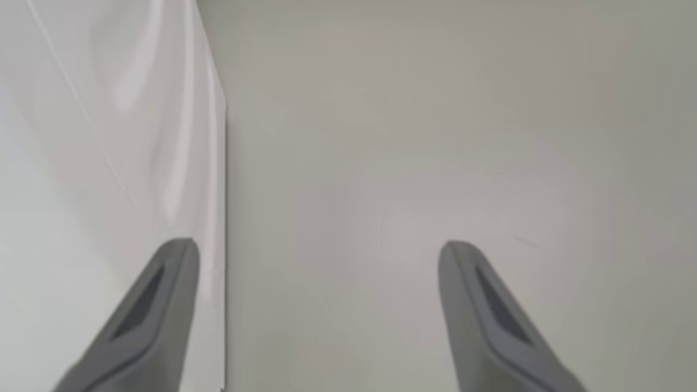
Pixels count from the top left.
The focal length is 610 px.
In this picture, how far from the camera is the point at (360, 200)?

roughly 606 millimeters

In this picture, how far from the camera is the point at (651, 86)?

roughly 675 millimeters

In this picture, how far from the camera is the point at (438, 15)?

roughly 806 millimeters

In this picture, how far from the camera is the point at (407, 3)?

roughly 835 millimeters

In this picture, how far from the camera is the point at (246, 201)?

roughly 611 millimeters

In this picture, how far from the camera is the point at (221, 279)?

roughly 519 millimeters

